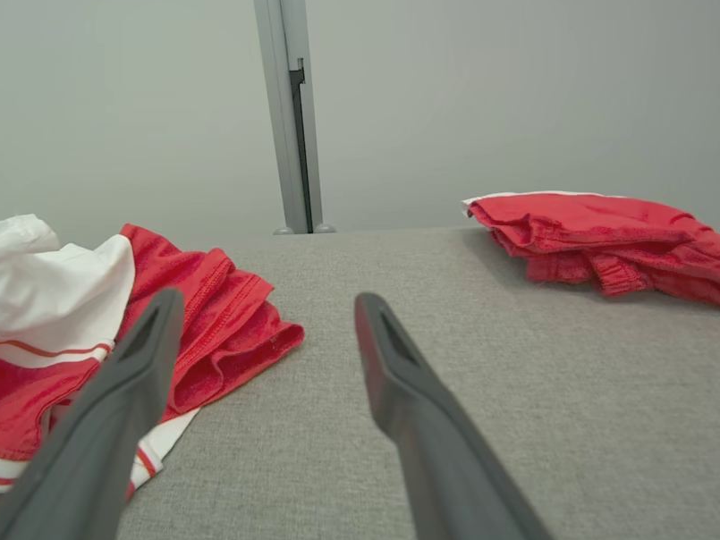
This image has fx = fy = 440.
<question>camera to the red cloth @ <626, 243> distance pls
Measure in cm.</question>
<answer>29.9</answer>
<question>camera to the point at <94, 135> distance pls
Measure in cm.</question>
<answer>64.6</answer>
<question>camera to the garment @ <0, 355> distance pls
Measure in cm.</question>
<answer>18.7</answer>
